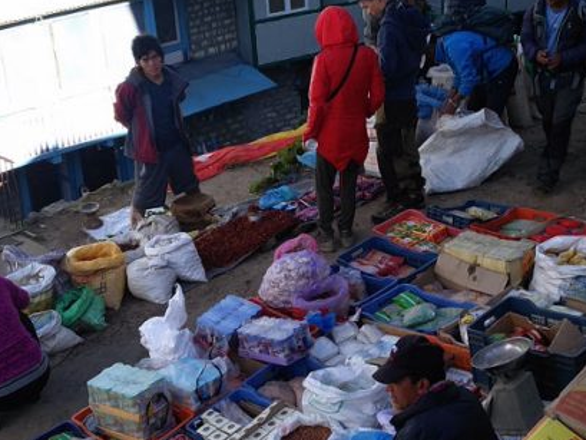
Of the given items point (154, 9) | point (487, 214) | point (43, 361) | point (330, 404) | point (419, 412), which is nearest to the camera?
point (419, 412)

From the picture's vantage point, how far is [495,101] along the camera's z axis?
7.87 m

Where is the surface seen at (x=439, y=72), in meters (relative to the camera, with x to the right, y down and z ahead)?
(1.44, -1.45, 8.56)

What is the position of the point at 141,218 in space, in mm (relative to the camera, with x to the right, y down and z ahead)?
(-1283, -11, 7568)

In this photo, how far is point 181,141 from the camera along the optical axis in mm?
7390

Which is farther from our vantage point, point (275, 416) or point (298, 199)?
point (298, 199)

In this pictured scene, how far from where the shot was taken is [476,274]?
5.89 meters

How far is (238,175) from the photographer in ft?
32.4

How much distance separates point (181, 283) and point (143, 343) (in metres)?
1.34

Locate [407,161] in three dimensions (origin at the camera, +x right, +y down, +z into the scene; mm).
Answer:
(945, -485, 7195)

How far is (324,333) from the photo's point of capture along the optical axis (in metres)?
5.57

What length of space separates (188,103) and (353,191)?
10.0m

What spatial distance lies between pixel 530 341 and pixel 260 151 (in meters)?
6.20

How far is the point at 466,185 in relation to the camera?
757 centimetres

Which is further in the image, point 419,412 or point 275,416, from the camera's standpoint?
point 275,416

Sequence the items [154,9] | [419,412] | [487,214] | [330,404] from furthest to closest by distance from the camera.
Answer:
[154,9], [487,214], [330,404], [419,412]

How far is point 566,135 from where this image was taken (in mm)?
6904

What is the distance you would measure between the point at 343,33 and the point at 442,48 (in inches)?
88.3

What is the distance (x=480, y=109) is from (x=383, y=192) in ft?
3.87

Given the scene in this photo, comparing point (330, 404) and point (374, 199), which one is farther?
point (374, 199)

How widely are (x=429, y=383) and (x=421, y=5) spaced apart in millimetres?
6625

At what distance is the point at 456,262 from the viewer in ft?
19.7

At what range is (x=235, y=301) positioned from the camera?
228 inches
